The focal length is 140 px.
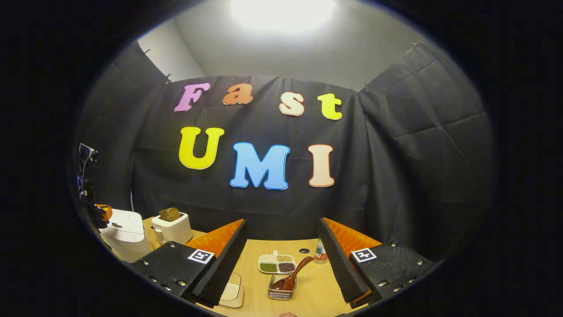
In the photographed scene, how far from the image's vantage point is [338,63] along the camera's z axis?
1.422 meters

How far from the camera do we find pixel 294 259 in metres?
0.490

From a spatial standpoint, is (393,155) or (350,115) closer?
(393,155)

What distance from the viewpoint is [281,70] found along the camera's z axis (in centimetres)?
176.4

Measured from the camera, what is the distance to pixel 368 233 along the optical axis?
24.19 inches

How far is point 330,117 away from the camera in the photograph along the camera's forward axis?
38.03 inches

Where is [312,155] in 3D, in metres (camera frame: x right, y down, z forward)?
(0.196, -0.035, 0.896)

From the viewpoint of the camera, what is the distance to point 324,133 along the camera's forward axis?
0.938 m

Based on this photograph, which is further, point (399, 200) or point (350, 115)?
point (350, 115)

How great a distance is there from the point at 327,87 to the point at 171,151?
1375 mm

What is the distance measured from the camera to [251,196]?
80.2 cm

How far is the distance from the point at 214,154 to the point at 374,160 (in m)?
1.007

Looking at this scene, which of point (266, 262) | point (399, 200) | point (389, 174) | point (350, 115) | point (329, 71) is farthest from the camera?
point (329, 71)

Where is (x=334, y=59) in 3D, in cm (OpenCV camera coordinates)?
(73.5, -161.0, 138.1)

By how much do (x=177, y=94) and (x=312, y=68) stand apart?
1.800m

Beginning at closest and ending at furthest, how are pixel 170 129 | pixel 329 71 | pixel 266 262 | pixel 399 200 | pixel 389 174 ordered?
pixel 266 262, pixel 399 200, pixel 389 174, pixel 170 129, pixel 329 71

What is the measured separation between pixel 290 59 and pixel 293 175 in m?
1.865

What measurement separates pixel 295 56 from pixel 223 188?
2.038 meters

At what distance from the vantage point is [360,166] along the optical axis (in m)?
0.825

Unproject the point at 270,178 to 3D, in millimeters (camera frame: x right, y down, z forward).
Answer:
(-68, 125, 838)

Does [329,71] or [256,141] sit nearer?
[256,141]

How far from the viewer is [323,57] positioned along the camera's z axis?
4.545 ft

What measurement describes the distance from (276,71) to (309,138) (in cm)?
169.7
